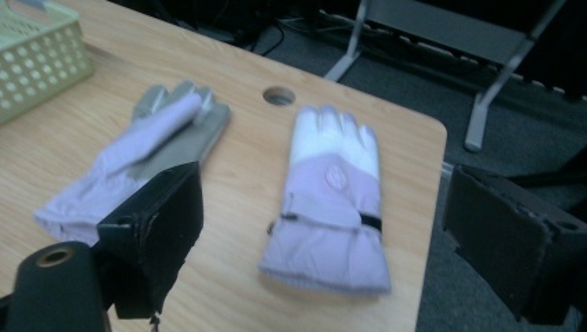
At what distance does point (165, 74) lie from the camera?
1.509ft

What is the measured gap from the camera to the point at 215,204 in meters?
0.321

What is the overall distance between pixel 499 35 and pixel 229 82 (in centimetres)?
137.2

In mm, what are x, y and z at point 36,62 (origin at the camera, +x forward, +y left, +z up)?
(357, 306, 123)

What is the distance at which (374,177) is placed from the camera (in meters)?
0.333

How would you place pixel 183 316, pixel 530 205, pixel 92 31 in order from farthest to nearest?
pixel 92 31 → pixel 183 316 → pixel 530 205

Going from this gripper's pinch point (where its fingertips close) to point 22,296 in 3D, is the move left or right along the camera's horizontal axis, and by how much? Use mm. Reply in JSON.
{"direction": "left", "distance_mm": 53}

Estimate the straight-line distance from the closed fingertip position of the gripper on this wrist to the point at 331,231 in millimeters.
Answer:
174

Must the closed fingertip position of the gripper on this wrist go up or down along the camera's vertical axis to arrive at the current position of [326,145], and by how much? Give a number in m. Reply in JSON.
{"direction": "up", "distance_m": 0.029}

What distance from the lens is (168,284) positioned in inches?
2.83

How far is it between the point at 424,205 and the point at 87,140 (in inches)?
16.01

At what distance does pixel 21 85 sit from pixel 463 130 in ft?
4.988

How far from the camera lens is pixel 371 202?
0.309 meters

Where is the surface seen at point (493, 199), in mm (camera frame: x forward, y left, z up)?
(73, -49, -8)

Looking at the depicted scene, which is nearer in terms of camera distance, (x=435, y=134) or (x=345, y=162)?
(x=345, y=162)

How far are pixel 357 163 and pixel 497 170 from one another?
1.189m

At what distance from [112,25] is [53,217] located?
0.420m

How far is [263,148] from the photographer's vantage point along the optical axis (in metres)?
0.382

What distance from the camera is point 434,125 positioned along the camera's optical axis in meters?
0.454

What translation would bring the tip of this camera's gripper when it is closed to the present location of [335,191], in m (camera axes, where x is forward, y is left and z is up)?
(0.194, -0.035, -0.020)

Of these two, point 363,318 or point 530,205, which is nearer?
point 530,205

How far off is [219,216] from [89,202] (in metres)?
0.117

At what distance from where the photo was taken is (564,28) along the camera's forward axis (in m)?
1.207

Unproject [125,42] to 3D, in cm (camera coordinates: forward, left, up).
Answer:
(50.2, 28.2, 20.8)

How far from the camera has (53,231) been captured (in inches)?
9.89

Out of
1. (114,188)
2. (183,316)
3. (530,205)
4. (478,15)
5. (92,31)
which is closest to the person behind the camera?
(530,205)

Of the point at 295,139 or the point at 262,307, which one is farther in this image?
the point at 295,139
